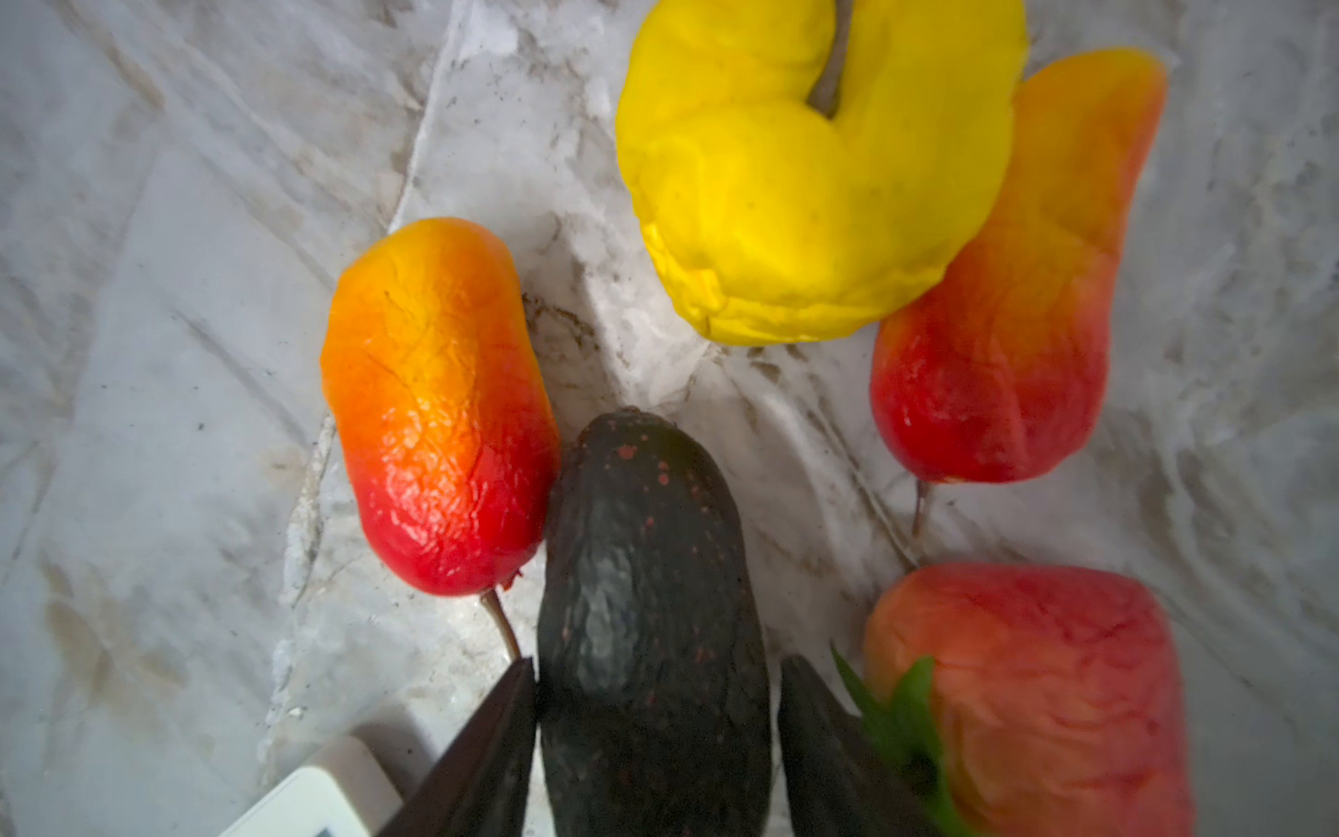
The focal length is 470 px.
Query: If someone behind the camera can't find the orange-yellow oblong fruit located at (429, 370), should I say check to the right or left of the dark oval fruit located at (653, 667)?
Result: left
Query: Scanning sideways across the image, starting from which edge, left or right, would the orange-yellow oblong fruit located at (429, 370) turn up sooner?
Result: left
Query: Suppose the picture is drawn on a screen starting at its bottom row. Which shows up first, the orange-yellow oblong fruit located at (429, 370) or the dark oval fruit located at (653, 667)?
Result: the dark oval fruit
